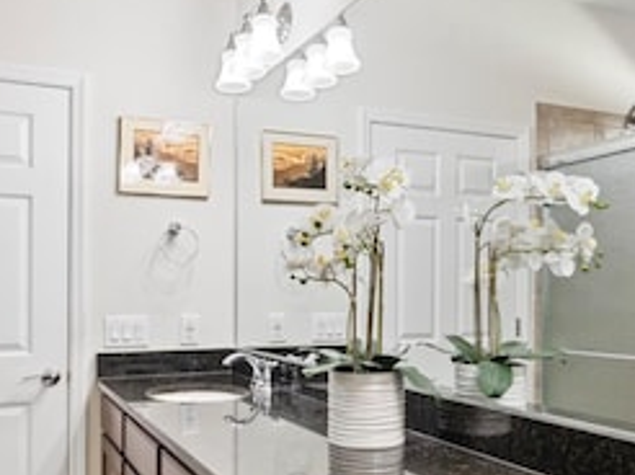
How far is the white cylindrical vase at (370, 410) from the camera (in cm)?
160.2
